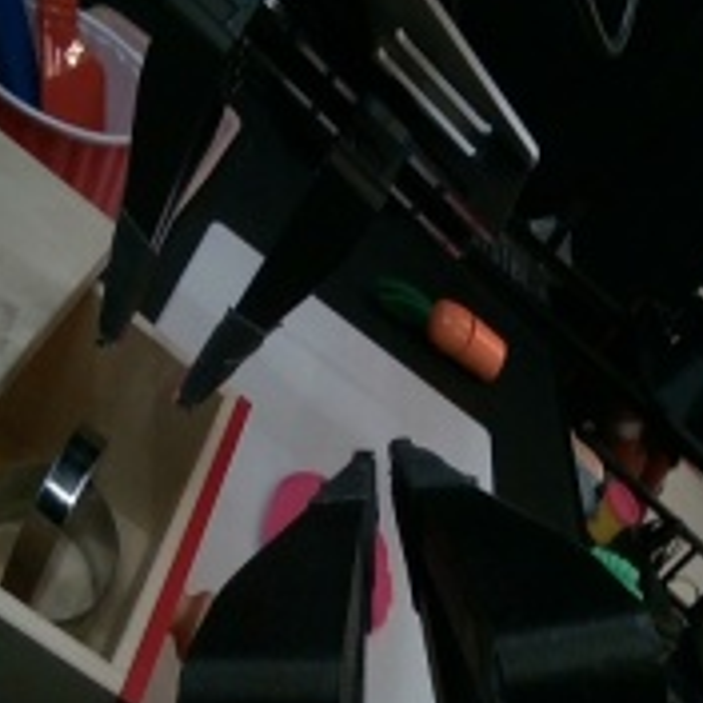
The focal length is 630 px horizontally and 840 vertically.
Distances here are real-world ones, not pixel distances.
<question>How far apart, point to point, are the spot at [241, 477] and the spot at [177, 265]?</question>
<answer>about 123 mm</answer>
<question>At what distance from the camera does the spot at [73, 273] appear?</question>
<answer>about 216 mm</answer>
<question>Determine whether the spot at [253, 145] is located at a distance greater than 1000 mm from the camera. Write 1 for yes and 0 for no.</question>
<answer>0</answer>
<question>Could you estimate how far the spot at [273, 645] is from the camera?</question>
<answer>about 75 mm</answer>
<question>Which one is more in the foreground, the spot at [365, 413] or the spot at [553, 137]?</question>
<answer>the spot at [365, 413]</answer>
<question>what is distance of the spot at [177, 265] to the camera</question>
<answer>about 385 mm</answer>
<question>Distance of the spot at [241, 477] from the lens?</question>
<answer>about 313 mm</answer>
